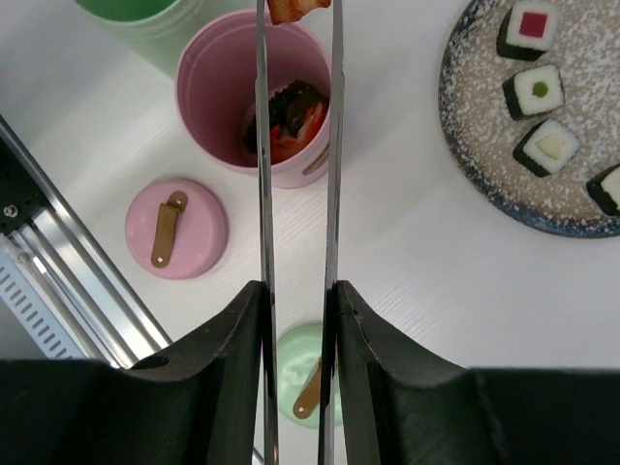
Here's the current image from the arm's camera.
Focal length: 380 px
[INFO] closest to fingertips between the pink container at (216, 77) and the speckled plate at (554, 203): pink container
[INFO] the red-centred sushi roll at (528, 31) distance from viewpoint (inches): 13.2
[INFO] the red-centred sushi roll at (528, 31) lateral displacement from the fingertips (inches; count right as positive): 7.9
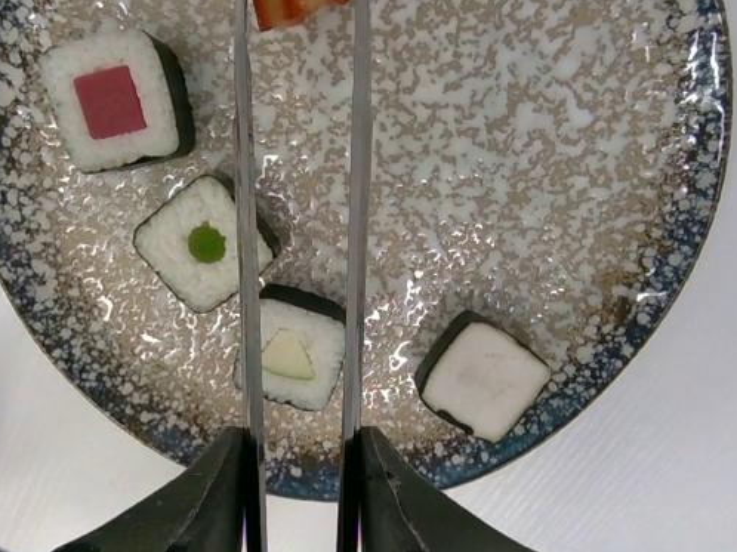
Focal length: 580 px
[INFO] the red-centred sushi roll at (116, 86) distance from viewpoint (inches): 7.6
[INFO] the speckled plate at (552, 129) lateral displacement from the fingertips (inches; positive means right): 3.6
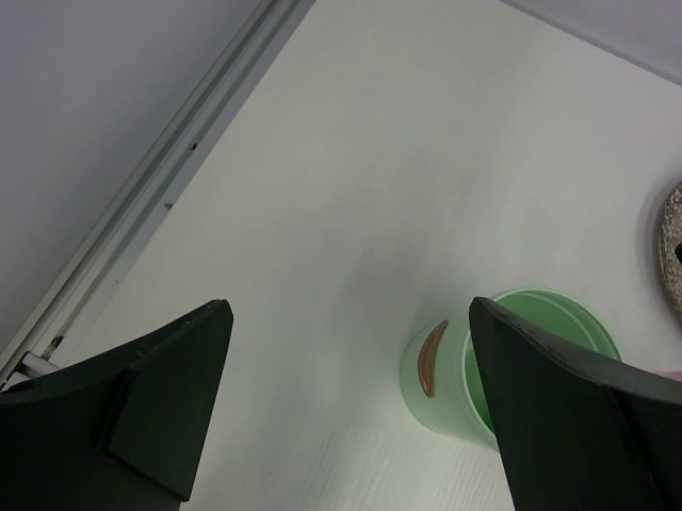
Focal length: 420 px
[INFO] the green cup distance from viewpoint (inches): 10.8
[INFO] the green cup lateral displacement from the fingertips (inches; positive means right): 2.4
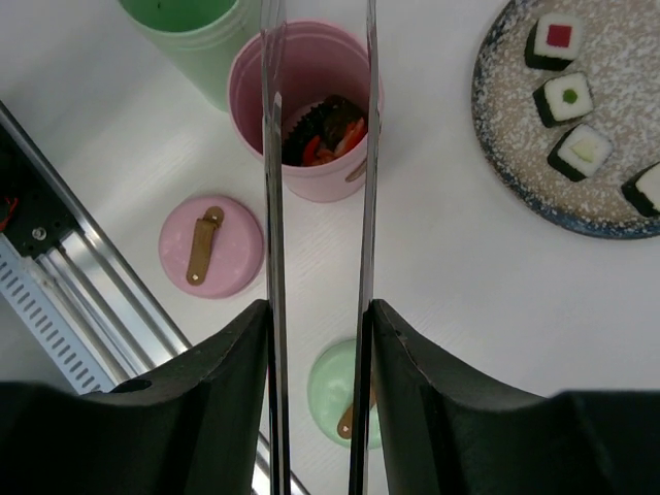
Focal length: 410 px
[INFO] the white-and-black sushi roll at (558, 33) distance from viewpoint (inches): 14.6
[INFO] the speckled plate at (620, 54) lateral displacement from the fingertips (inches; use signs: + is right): 11.3
